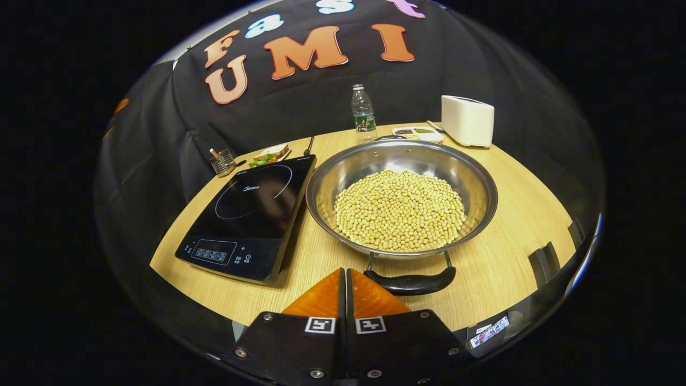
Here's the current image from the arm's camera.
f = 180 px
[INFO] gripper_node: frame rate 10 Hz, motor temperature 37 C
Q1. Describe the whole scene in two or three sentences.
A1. A fisheye view shows a light wooden table with a black cooktop on the left and a metal pan full of small pale beans in the middle. A plastic bottle, a white appliance and some small food items sit towards the back, in front of a dark cloth with colourful letters on it. A gripper with two orange fingertips points in from the bottom edge.

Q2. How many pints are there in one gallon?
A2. There are 8 pints in one gallon.

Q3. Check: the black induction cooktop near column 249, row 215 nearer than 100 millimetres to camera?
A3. no

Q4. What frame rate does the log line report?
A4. 10 Hz

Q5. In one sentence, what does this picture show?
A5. It shows a gripper's wide-angle view of a tabletop cooking setup, with a pan of pale beans beside a black cooktop.

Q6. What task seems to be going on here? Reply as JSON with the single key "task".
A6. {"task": "handling a pan of beans next to a cooktop, probably to move it for cooking"}

